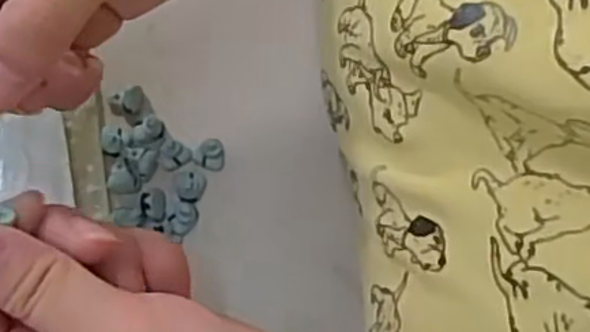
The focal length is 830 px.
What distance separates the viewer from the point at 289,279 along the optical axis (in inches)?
12.51

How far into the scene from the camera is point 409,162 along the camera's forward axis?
9.79 inches

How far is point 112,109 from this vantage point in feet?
1.07

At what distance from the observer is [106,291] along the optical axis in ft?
0.72

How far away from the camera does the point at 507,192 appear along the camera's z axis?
0.740 feet

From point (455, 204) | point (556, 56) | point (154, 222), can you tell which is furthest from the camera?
point (154, 222)

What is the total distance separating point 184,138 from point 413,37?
4.82 inches

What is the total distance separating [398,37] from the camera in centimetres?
24.0

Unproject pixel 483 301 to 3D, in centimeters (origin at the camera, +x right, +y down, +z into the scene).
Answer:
(4.7, 3.4, 22.6)

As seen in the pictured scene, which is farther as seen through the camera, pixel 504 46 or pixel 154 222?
pixel 154 222

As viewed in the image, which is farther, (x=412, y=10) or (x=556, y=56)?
(x=412, y=10)

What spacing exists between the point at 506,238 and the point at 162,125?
153 millimetres

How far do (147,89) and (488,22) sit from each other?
0.15 meters

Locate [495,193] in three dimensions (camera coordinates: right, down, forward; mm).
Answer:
(51, 7, 227)

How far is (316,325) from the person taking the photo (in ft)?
1.02

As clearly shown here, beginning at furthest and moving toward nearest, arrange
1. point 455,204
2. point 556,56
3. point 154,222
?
point 154,222
point 455,204
point 556,56

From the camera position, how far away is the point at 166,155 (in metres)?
0.32

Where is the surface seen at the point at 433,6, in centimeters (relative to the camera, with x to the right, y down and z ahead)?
(3.8, -4.4, 23.2)

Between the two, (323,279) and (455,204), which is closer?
(455,204)

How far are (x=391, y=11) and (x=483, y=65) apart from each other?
0.04 m

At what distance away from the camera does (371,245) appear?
0.900 ft

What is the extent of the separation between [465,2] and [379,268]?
8.9 cm

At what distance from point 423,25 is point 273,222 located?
4.68 inches
